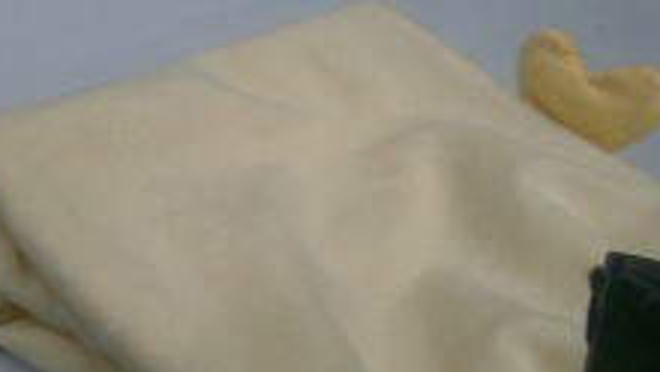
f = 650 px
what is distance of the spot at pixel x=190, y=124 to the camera I'd estimate 18.1 cm.
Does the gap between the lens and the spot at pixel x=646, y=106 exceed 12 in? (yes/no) no
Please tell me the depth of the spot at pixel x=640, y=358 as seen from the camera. Roughly 7.9 cm from the viewpoint.
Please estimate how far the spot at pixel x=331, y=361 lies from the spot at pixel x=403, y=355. approx 2.0 cm
